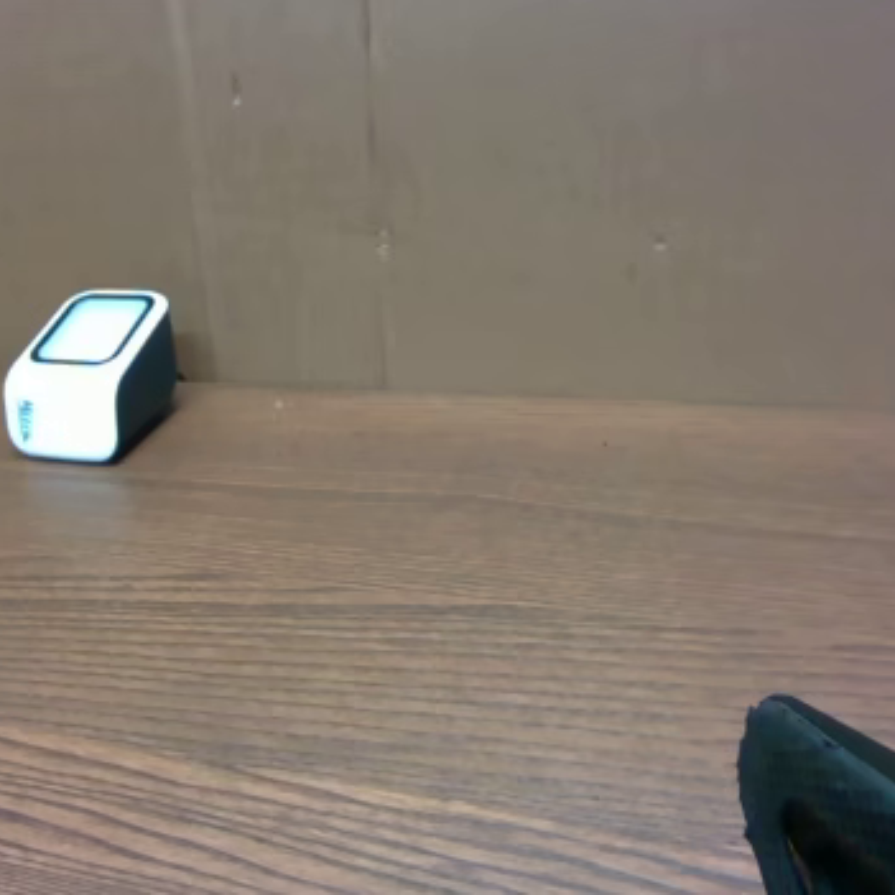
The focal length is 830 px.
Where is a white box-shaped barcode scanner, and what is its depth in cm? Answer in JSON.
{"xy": [90, 381], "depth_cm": 55.3}
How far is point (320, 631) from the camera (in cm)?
39.6
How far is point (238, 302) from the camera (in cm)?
66.3
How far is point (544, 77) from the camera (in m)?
0.533
